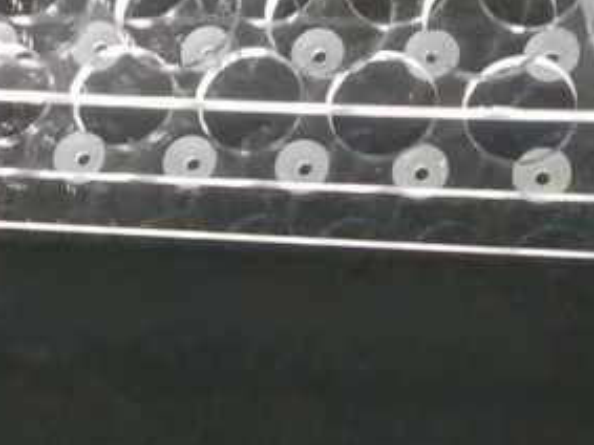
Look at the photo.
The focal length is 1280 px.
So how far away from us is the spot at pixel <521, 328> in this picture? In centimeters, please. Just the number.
24.0
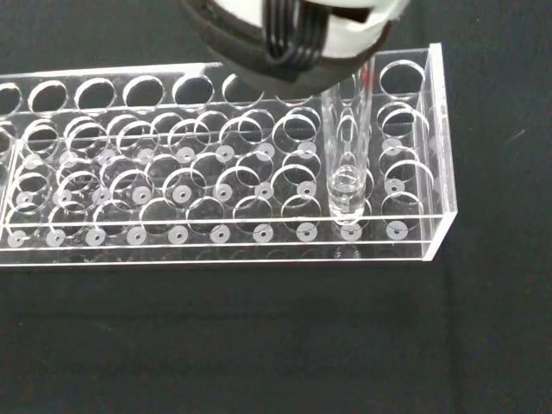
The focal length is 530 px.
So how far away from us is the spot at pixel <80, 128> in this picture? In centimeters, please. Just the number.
32.3
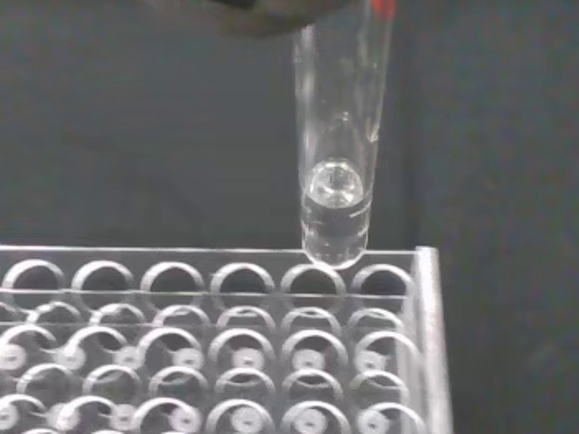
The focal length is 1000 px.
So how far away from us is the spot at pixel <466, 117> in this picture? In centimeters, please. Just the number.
46.4
